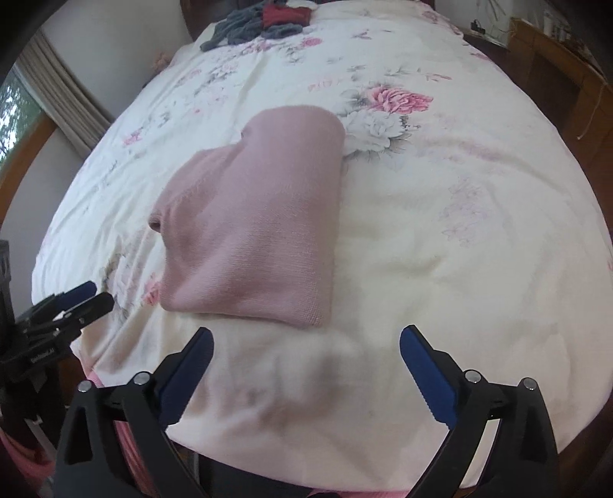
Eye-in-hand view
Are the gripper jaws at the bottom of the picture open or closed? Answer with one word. Open
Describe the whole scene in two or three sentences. A bed with a cream-colored cover printed with pink and grey flowers fills most of the view, and a pink knit garment lies on it. Dark and red cloth is piled at the far end of the bed. There is a window with a curtain on the left, wooden furniture on the right, and black gripper parts with blue pads at the front.
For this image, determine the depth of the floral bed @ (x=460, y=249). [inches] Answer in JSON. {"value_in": 9.2}
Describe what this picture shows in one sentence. A pink knit garment lies on a bed with a pale floral cover, with the robot's gripper fingers in the foreground.
